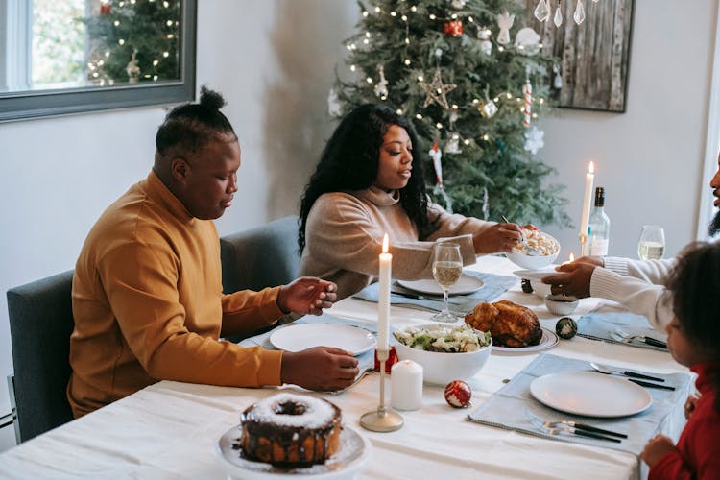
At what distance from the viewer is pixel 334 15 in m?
4.73

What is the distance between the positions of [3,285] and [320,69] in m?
2.28

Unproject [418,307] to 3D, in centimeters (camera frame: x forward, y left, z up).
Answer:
(225, -15, -18)

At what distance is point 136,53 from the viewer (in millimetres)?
3396

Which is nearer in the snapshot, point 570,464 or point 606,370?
point 570,464

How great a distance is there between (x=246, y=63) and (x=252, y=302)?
224 cm

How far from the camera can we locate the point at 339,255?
254cm

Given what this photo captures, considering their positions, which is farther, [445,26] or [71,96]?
[445,26]

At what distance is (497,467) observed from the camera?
135cm

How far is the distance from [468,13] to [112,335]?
8.75 ft

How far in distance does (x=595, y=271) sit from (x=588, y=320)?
13 centimetres

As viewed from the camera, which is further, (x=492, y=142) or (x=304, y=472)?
(x=492, y=142)

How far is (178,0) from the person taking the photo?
11.7 ft

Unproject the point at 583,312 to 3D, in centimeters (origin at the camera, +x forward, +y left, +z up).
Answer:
(227, -60, -19)

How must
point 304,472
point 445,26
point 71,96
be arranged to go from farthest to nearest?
1. point 445,26
2. point 71,96
3. point 304,472

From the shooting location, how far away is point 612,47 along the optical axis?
4418mm

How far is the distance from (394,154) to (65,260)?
4.46ft

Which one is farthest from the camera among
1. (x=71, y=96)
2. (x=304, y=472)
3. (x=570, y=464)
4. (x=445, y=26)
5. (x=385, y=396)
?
(x=445, y=26)

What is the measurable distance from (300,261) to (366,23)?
183 centimetres

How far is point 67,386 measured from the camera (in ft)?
6.13

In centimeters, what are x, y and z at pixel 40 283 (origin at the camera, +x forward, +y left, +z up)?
(186, 70, -10)

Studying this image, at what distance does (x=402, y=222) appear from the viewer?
114 inches

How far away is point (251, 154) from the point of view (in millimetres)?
4238
